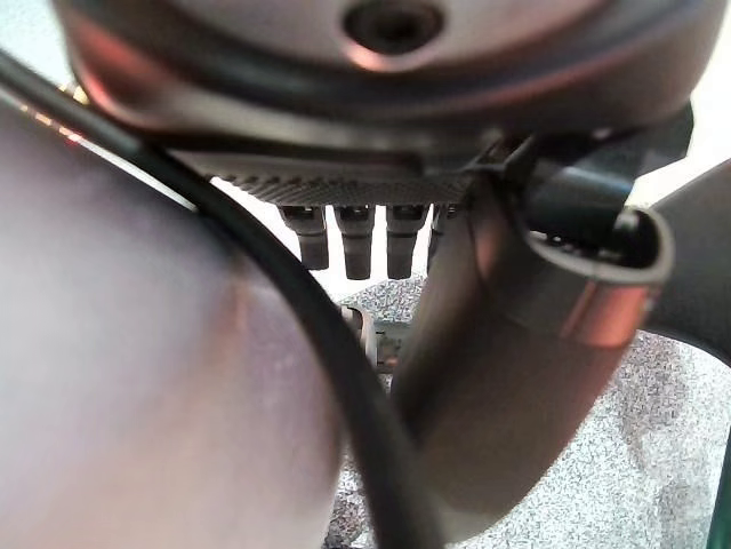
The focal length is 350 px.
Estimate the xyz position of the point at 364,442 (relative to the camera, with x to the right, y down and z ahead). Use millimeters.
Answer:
(-3, 22, 52)

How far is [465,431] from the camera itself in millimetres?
77

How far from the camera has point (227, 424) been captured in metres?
0.066

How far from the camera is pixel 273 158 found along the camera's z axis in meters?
0.062

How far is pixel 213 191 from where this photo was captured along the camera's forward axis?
6.4 centimetres

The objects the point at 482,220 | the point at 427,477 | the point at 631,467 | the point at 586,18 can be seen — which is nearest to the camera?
the point at 586,18

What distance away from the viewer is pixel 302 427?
82mm

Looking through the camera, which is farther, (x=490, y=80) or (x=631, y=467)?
(x=631, y=467)

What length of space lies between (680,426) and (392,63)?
0.781 meters

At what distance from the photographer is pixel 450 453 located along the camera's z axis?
0.269ft

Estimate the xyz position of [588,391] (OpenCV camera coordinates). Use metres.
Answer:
(0.040, 0.019, 0.068)

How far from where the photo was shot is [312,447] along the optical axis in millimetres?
84

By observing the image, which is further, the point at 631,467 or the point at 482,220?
the point at 631,467

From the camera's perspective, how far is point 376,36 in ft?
0.145

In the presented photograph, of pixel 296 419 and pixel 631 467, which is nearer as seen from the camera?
pixel 296 419

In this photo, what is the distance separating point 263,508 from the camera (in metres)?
0.073

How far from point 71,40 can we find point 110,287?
33 mm

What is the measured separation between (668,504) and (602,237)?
2.476 ft

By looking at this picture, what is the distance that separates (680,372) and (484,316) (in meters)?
0.748

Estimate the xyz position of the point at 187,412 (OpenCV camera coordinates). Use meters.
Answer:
(-0.033, 0.020, 0.060)

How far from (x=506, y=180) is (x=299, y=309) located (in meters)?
0.043

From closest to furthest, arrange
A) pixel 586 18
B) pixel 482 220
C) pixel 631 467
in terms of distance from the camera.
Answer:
pixel 586 18 → pixel 482 220 → pixel 631 467
